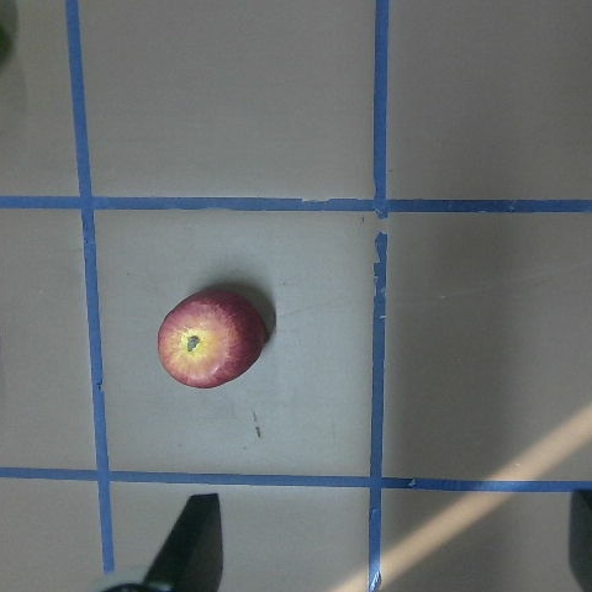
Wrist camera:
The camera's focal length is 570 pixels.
the red apple at pixel <210, 339> grasp width: 81 millimeters
camera depth of the red apple at pixel <210, 339>: 422 millimeters
